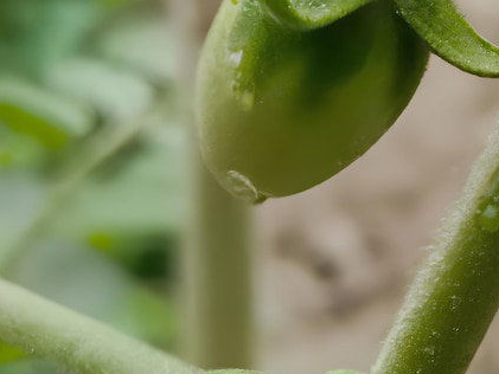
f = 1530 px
Tell me the distance from the viewpoint to the green tomato at column 299, row 94.
A) 0.122 m
B) 0.492 m
C) 0.195 m
D) 0.309 m
-> A) 0.122 m
Estimate the camera's range to the curled sepal tip at column 466, row 39.
A) 0.064 m
B) 0.118 m
-> B) 0.118 m
